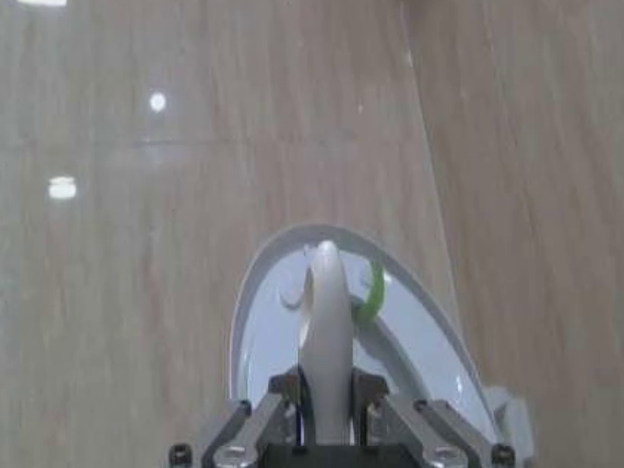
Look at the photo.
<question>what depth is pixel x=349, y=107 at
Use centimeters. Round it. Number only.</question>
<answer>114</answer>
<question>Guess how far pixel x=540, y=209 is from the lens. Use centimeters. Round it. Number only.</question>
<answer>95</answer>
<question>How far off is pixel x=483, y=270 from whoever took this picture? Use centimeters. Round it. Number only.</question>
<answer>108</answer>
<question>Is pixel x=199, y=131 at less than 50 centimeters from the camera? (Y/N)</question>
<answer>N</answer>
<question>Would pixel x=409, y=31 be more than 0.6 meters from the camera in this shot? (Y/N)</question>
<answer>Y</answer>
